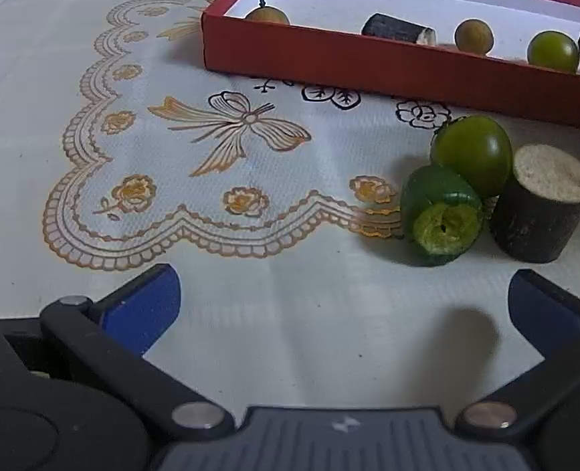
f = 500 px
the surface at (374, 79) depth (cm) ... 24.5
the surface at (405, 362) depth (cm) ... 14.4
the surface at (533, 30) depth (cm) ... 33.1
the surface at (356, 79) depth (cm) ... 24.8
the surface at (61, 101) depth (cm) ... 24.1
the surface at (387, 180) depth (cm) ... 20.6
